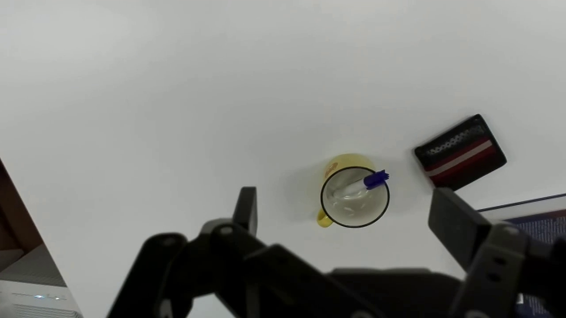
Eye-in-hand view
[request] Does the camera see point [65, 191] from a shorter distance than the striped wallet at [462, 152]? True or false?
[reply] false
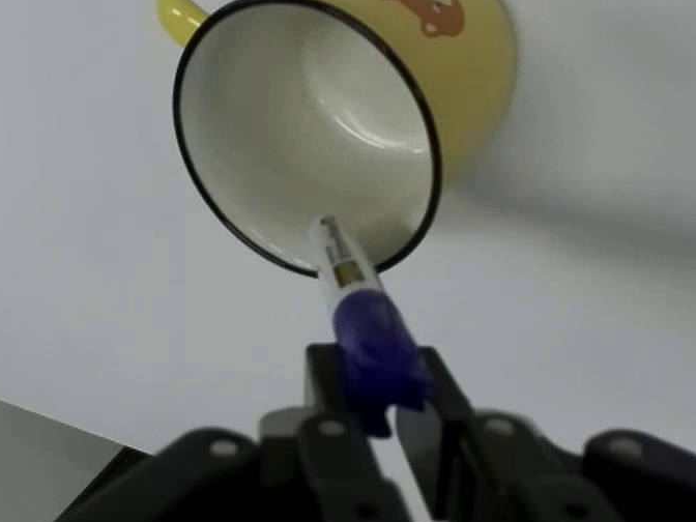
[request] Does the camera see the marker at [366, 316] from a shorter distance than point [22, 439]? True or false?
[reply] true
